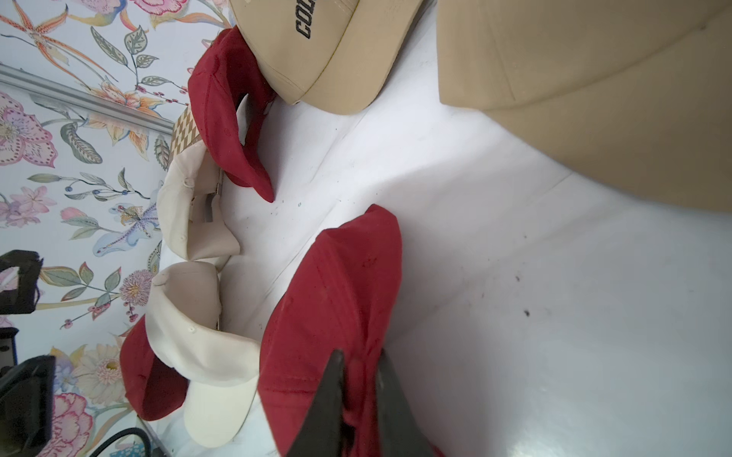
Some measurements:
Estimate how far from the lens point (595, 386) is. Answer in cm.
11.9
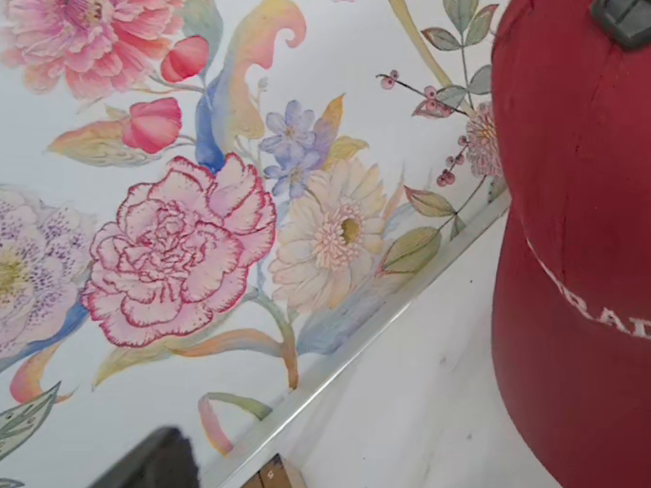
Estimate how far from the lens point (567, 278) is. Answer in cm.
19.4
